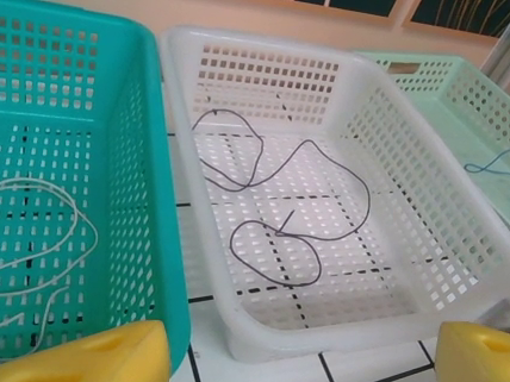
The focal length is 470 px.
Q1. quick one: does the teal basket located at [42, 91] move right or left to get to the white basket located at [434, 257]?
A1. right

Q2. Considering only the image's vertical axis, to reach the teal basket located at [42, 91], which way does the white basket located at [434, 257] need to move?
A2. up

